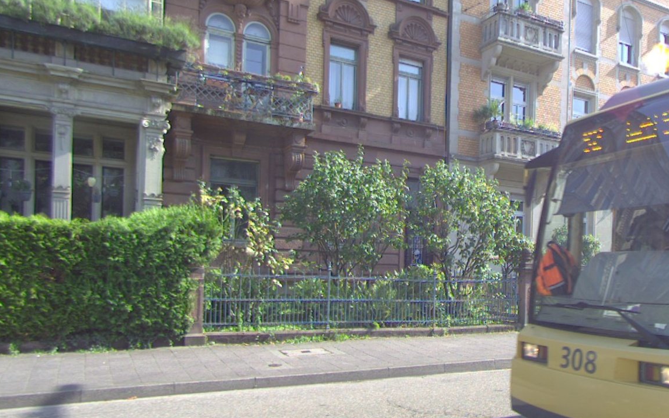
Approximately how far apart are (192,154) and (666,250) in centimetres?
1287

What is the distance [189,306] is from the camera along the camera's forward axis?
32.7 ft

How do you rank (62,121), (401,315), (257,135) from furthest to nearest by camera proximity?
(257,135), (62,121), (401,315)

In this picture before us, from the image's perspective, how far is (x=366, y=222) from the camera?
14548 mm

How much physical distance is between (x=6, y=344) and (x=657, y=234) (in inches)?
351

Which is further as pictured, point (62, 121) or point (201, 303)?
point (62, 121)

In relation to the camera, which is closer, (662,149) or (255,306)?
(662,149)

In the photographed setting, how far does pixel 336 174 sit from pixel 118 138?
5.95 m

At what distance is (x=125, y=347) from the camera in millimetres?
9452

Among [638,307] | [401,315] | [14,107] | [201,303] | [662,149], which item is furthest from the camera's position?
[14,107]

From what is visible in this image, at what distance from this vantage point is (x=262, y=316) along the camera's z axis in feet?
41.7

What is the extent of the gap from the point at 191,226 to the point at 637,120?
7297 millimetres

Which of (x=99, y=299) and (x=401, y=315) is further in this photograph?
(x=401, y=315)

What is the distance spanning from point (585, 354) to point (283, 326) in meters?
7.22

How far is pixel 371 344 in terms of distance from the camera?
10.1m

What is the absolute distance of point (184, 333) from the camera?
9.88 meters

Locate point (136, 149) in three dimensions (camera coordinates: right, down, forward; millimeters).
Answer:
(-4360, -1237, 13835)

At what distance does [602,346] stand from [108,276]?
7.68m

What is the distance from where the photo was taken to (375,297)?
37.7 feet

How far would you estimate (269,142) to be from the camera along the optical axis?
1711 cm

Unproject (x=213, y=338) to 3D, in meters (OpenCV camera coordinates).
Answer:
(-2.06, 2.17, 10.13)

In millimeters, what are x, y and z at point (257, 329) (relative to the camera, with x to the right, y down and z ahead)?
(-1344, 2088, 10447)

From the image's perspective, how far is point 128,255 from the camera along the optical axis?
9587 mm
